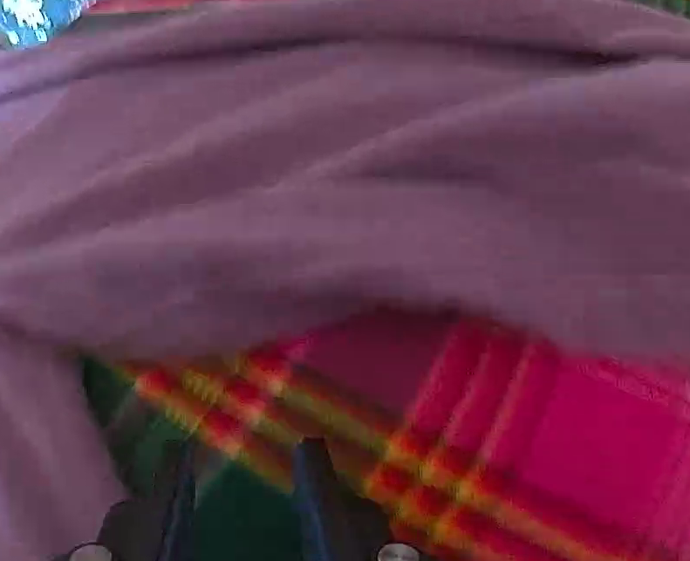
the plaid cloth @ [643, 471] compared to the spot at pixel [181, 95], nearer	the plaid cloth @ [643, 471]
depth of the spot at pixel [153, 47]	24.6 centimeters
closer to viewer the spot at pixel [541, 316] vs the spot at pixel [584, 498]	the spot at pixel [584, 498]
range to the spot at pixel [99, 24]	34.5 centimeters
depth of the spot at pixel [58, 287]	17.1 centimeters
depth to the spot at pixel [277, 346]	15.9 centimeters
measured distance the spot at pixel [541, 316] to the plaid cloth @ [643, 471]	5.0 centimeters
